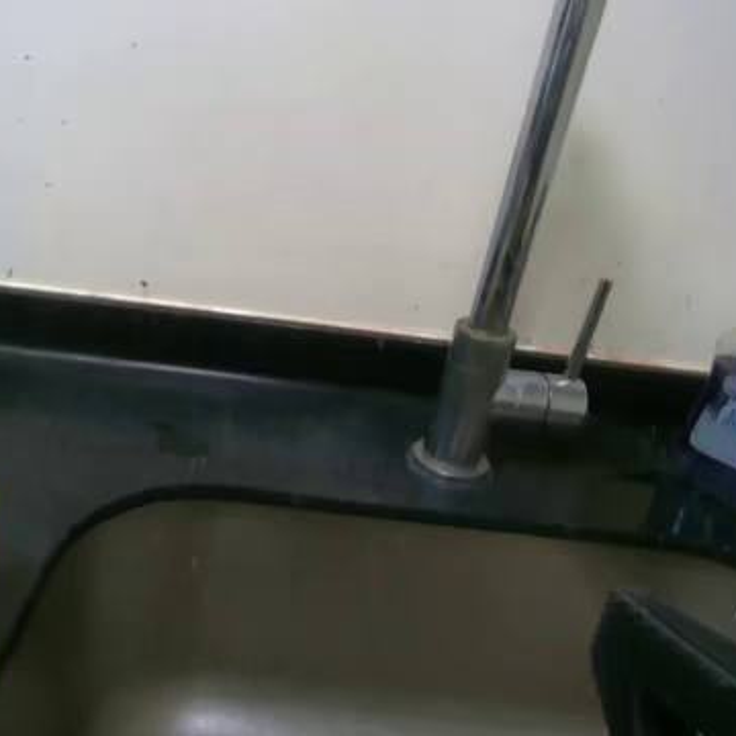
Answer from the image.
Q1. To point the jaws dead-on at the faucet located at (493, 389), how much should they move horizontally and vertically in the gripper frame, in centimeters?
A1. 12.8 cm to the right; 12.5 cm down.

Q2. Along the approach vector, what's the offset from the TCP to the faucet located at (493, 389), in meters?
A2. 0.279 m.

